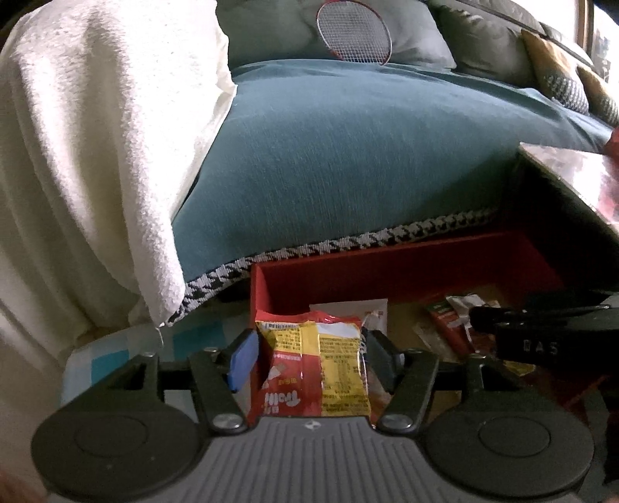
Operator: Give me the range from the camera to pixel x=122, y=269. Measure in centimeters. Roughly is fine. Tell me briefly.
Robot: Seen from the camera, pixel x=122, y=269 lies at a depth of 20 cm.
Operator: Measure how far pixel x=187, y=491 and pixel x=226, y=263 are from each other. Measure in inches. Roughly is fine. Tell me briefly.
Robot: A straight line from pixel x=187, y=491 to pixel x=226, y=263 would be 8 in long.
